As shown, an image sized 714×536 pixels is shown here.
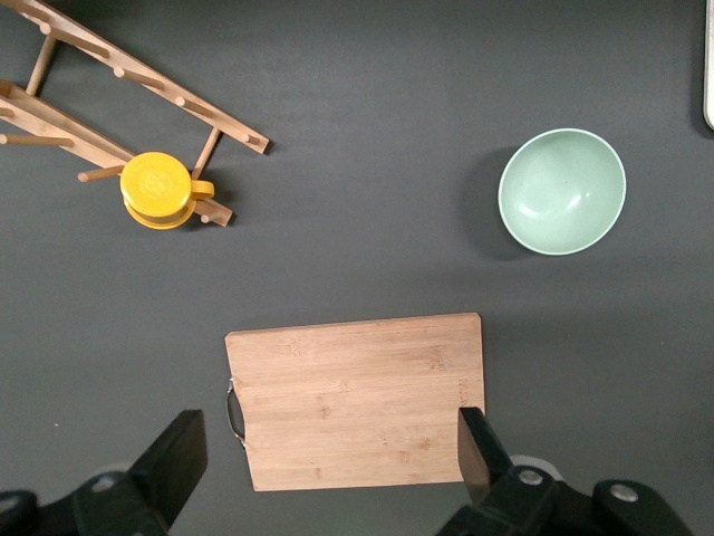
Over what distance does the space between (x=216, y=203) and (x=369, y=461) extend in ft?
1.311

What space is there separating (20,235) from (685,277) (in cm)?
85.4

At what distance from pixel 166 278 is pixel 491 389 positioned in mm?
455

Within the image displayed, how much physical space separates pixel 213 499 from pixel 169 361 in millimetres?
225

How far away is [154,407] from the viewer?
0.612m

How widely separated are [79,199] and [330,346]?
375mm

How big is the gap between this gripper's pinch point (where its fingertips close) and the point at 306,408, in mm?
440

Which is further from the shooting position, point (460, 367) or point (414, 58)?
point (460, 367)

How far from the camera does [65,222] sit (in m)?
0.560

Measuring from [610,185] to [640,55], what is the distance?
0.153 meters

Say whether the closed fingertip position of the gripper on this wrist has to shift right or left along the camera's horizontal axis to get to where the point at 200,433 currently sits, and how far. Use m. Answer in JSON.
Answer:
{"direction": "left", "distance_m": 0.044}

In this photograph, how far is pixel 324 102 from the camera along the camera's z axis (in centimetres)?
50.9

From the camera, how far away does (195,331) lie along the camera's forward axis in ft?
1.911

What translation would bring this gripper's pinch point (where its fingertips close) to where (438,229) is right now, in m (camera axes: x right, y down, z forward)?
(0.107, -0.116, 0.370)

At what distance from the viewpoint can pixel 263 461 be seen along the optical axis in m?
0.606

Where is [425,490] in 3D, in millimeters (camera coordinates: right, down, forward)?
(93, 312, 615)

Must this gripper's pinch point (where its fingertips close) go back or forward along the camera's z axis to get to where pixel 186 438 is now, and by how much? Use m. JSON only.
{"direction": "back", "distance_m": 0.029}

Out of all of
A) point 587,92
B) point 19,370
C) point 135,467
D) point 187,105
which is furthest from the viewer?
point 19,370

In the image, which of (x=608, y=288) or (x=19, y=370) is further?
(x=19, y=370)

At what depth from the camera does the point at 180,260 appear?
0.562 meters

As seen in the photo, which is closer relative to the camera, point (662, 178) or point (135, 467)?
point (135, 467)

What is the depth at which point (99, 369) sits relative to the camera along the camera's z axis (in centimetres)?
60.3

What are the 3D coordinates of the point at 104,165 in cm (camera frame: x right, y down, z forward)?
(-28.8, -12.0, 48.2)

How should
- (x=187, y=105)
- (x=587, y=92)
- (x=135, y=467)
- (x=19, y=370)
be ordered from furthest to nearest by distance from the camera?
(x=19, y=370)
(x=587, y=92)
(x=187, y=105)
(x=135, y=467)

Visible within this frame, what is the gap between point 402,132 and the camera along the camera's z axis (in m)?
0.512

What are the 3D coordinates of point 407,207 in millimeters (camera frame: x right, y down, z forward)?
(58, -80, 530)

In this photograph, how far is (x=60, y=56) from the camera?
1.684 feet
